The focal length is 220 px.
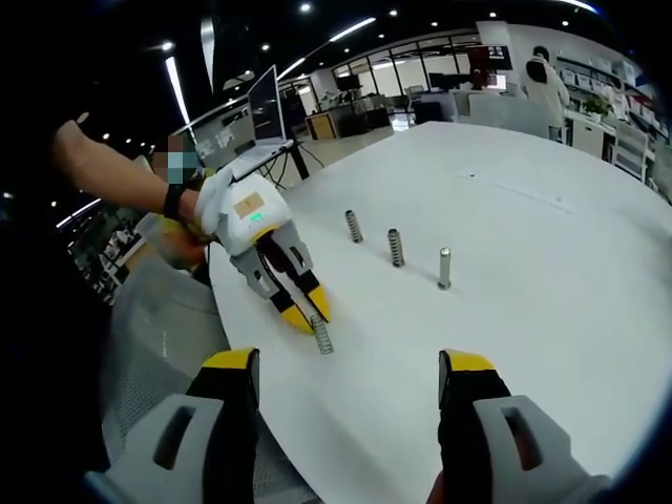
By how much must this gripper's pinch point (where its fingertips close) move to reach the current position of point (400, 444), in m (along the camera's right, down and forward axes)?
(0.045, 0.106, 0.016)

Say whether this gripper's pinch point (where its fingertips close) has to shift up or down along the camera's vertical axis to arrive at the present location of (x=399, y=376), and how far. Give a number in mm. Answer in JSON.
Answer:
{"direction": "down", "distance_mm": 58}

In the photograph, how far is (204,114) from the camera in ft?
13.49

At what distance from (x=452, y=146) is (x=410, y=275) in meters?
0.57

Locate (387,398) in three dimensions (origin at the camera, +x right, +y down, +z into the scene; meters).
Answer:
(0.041, 0.137, 0.181)

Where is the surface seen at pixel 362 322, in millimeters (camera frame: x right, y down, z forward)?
(21, 78, 256)

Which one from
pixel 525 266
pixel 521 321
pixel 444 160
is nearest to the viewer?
pixel 521 321

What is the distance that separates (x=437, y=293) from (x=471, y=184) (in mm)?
304

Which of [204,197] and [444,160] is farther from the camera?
[444,160]

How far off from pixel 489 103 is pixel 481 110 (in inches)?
2.77

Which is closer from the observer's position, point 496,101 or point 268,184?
point 268,184

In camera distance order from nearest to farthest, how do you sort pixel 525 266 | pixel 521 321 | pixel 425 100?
pixel 521 321
pixel 525 266
pixel 425 100

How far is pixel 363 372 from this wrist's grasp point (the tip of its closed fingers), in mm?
104

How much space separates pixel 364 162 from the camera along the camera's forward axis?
2.210 ft

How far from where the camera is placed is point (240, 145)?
4.80m

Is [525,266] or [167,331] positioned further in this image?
[167,331]

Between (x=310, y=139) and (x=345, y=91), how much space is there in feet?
5.16

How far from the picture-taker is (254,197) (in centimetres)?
17.4

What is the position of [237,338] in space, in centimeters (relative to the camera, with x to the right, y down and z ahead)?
(-16.1, 12.2, 28.9)

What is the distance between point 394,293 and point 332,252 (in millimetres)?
139

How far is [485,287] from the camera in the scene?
23.5 centimetres

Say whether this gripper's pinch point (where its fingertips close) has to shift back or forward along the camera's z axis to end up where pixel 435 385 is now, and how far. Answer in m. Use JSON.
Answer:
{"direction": "forward", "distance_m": 0.050}

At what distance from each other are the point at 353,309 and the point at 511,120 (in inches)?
46.84

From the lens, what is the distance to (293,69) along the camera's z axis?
175.96 inches

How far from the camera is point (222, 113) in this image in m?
4.34

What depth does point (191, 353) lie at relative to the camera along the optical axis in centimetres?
26.6

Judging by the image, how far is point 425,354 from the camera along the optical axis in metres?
0.20
